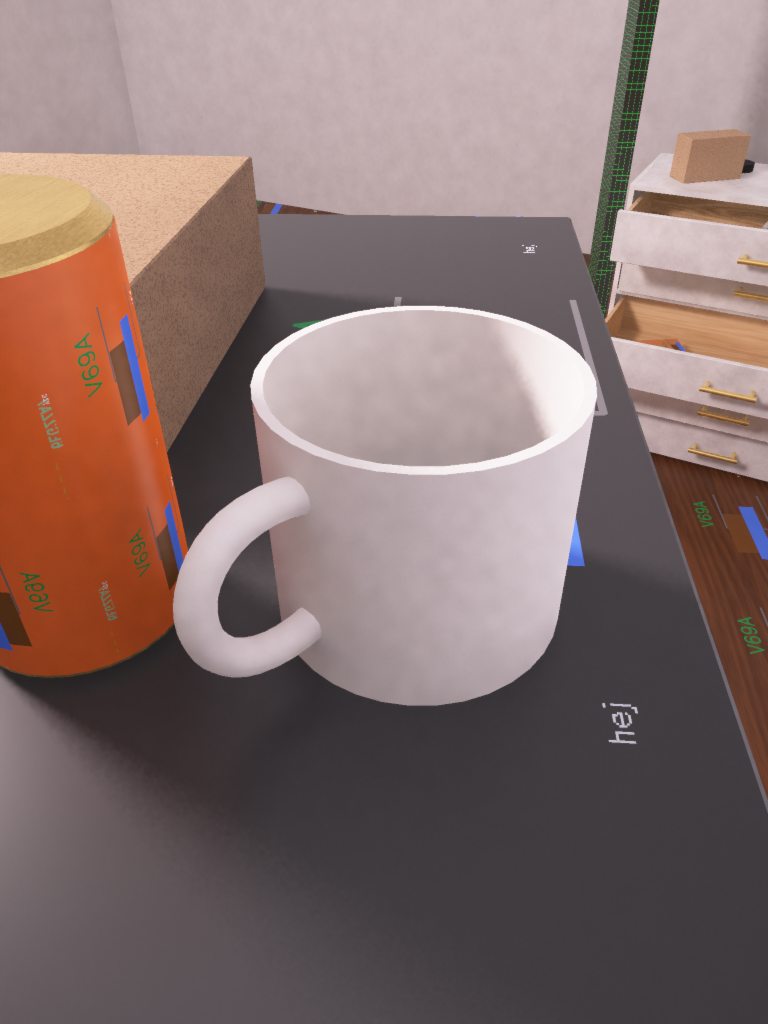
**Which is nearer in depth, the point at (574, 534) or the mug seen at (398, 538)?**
the mug seen at (398, 538)

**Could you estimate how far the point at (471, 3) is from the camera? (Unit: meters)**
approximately 2.598 m

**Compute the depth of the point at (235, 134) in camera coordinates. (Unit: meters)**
approximately 3.306 m

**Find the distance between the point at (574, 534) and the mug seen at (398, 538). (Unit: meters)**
approximately 0.112 m

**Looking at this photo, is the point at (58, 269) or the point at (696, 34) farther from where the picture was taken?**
the point at (696, 34)

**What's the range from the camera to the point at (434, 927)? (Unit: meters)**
approximately 0.169 m

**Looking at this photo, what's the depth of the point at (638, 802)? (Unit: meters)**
approximately 0.192 m

